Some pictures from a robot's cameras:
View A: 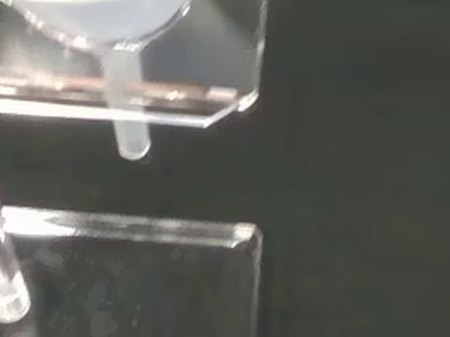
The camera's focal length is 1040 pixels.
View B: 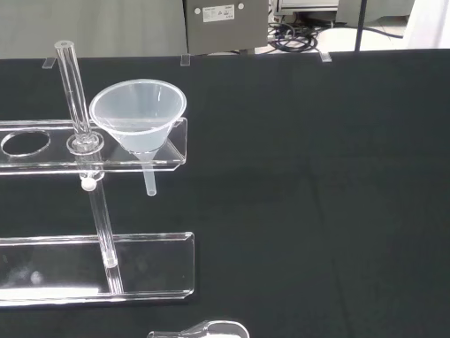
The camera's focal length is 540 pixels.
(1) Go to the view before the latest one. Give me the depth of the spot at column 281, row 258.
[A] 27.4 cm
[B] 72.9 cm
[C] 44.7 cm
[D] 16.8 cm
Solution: C
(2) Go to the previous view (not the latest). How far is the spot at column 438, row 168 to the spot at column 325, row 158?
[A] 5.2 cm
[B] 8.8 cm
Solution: A
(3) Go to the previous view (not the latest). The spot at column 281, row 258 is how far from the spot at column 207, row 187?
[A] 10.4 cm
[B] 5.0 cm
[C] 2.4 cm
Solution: B
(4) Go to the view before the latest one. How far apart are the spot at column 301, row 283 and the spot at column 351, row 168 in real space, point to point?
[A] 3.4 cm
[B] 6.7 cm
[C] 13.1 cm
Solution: B
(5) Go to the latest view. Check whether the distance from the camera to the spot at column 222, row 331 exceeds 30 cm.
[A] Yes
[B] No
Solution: A
